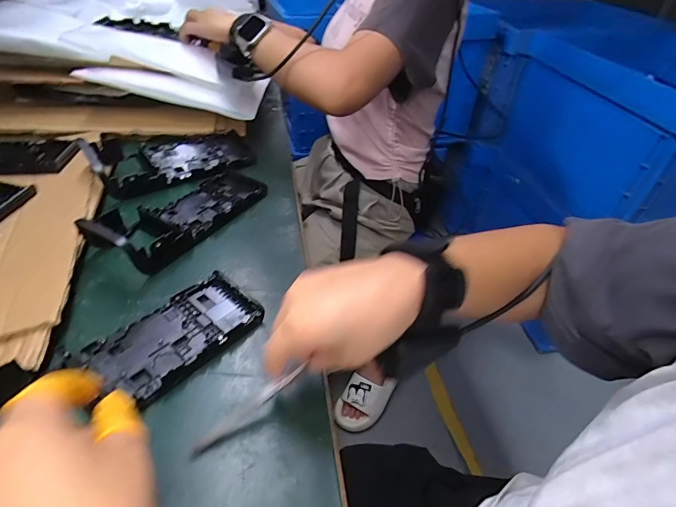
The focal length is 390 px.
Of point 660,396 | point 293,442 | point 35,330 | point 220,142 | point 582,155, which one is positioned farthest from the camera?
point 582,155

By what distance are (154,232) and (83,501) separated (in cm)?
34.1

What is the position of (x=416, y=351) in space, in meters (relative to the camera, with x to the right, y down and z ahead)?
(0.056, 0.069, 0.275)

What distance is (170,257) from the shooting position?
0.406m

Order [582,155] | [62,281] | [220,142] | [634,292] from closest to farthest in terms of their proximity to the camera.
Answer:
[634,292]
[62,281]
[220,142]
[582,155]

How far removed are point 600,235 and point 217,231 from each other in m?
0.378

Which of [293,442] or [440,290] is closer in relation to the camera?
[440,290]

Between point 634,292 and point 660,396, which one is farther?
point 634,292

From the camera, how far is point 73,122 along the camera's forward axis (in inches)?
23.45

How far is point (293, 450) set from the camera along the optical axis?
11.00 inches

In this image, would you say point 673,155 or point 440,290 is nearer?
point 440,290

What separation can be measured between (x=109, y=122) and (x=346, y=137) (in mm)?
413

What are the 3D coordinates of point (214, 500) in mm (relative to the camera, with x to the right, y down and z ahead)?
(-80, 161, 254)

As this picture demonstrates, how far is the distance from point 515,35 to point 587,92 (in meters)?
0.301

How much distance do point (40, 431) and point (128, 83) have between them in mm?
554

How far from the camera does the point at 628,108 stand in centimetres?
108.2

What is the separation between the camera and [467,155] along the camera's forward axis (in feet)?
4.674

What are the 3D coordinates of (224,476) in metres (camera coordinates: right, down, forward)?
(-0.077, 0.152, 0.266)

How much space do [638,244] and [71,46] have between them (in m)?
0.723

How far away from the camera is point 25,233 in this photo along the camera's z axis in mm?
402

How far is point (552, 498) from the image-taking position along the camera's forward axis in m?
0.227

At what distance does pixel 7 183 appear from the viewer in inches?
18.45

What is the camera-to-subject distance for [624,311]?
9.68 inches
